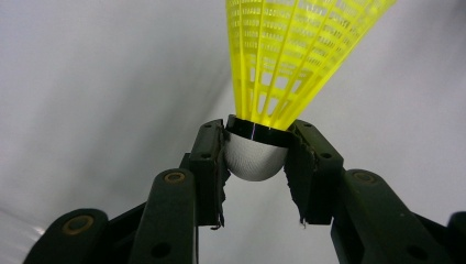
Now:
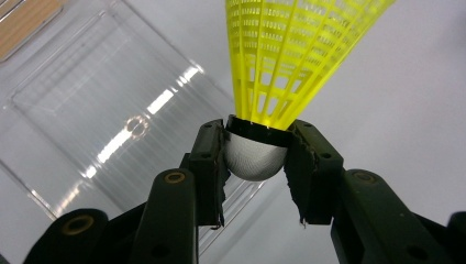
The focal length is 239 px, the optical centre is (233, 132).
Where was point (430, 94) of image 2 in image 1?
[384, 137]
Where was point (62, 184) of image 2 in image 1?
out of view
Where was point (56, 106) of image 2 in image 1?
out of view
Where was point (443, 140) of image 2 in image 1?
[410, 195]
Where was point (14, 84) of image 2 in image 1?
out of view
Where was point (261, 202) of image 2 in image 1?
out of view
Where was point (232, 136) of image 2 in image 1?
on the gripper
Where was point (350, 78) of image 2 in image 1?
hidden
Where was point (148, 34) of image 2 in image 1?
out of view
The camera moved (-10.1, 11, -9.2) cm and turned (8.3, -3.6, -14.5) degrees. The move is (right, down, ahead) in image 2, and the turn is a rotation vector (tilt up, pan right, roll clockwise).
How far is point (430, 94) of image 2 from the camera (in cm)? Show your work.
Match in image 1: (384, 137)
Lens distortion: small
With the camera's turn undone = (384, 137) rotated by (-8.3, 3.6, 14.5) degrees = (399, 215)
Parallax in y = 215 - 94 = 121 px
Pixels from centre = 215 - 132 = 83 px
Depth = (focal length * move down - pixels from centre * move ahead) / parallax = (239 * 11 - 83 * (-9.2)) / 121 = (2629 - (-763.6)) / 121 = 3392.6 / 121 = 28.0 cm
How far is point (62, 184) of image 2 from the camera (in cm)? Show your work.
Match in image 1: out of view, so can't triangulate
Depth ~ 25.1 cm
